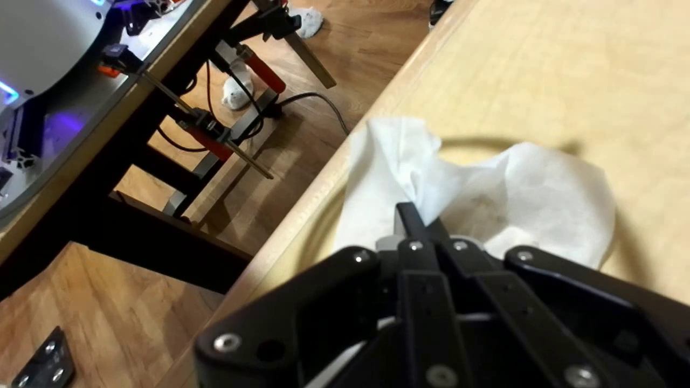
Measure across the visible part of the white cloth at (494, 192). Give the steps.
Physical span ~ 10.3 cm
Edges: (347, 182), (613, 200)
Span in pixels = sqrt((613 - 347)**2 + (200 - 182)**2) = 267 px
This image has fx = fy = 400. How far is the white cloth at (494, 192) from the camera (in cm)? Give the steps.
Depth = focal length * physical span / span in pixels = 400 * 10.3 / 267 = 15.4 cm
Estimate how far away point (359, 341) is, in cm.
12.0
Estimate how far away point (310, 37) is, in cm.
170.5
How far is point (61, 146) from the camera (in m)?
0.44
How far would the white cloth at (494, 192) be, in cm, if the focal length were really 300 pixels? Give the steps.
Depth = focal length * physical span / span in pixels = 300 * 10.3 / 267 = 11.6 cm
